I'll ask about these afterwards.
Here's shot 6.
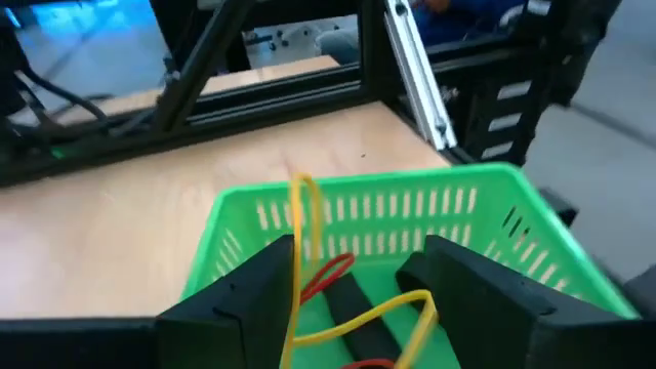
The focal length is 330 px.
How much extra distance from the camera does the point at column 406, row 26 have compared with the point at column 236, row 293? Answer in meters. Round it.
The point at column 406, row 26 is 0.23 metres farther back.
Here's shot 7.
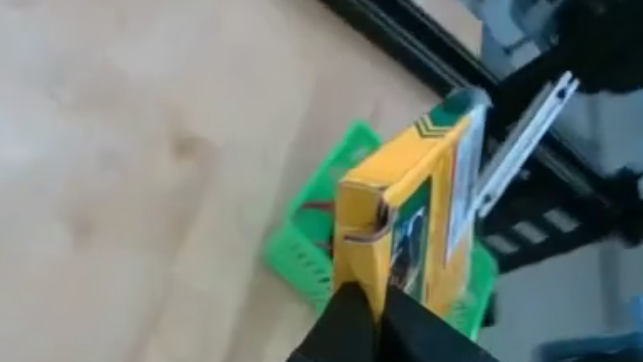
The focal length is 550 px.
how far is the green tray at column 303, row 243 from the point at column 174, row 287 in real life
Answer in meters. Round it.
approx 0.08 metres
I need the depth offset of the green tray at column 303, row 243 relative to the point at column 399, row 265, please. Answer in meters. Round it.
It's 0.21 metres farther away.
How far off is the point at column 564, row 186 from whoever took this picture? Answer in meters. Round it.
The camera is 0.61 metres from the point at column 564, row 186.
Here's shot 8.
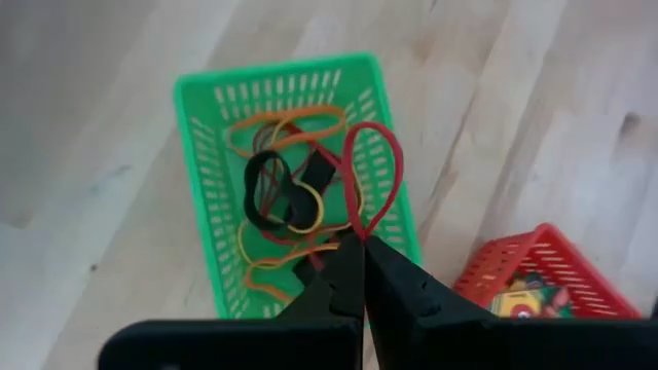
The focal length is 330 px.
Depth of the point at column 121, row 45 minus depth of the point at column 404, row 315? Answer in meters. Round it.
About 0.15 metres further away.
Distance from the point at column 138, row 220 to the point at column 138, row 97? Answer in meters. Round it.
0.08 metres or so.
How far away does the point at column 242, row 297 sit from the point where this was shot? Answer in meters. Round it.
It's about 0.21 metres away.
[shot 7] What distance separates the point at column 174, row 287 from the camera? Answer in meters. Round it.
0.30 metres, roughly.
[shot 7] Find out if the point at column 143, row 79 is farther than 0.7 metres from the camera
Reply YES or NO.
NO
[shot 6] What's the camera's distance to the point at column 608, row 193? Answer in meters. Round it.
Roughly 1.37 metres.
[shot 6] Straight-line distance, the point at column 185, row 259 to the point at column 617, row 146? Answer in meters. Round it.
I get 2.07 metres.
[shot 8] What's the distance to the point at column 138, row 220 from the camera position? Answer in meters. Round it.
I'd say 0.21 metres.
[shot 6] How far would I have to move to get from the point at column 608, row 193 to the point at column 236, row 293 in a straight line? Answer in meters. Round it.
About 1.76 metres, straight-line.
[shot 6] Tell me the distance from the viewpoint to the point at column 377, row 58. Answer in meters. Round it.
It's about 0.33 metres away.
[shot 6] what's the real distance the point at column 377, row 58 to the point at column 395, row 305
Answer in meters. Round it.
About 0.25 metres.
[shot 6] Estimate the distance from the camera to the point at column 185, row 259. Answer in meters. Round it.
Looks like 0.21 metres.
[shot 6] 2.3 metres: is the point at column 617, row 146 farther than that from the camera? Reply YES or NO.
NO
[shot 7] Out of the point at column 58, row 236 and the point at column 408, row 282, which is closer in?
Looks like the point at column 408, row 282.
